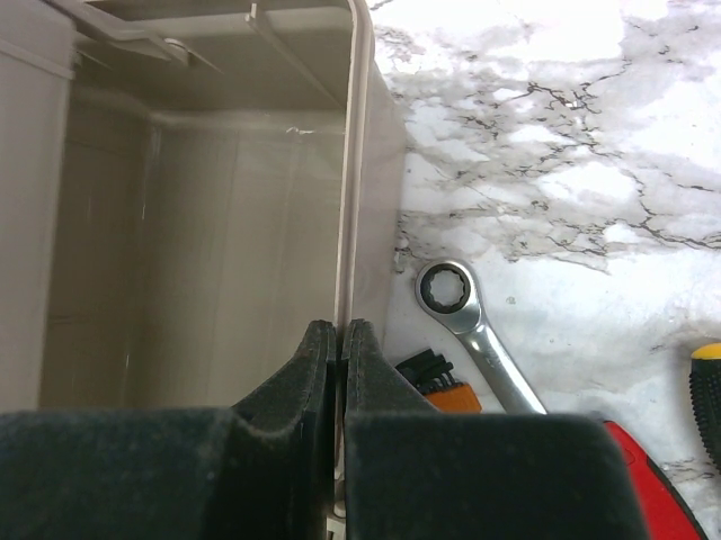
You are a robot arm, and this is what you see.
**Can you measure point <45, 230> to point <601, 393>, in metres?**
Estimated: 0.264 meters.

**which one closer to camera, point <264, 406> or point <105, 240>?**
Pretty sure it's point <264, 406>.

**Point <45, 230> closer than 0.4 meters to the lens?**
yep

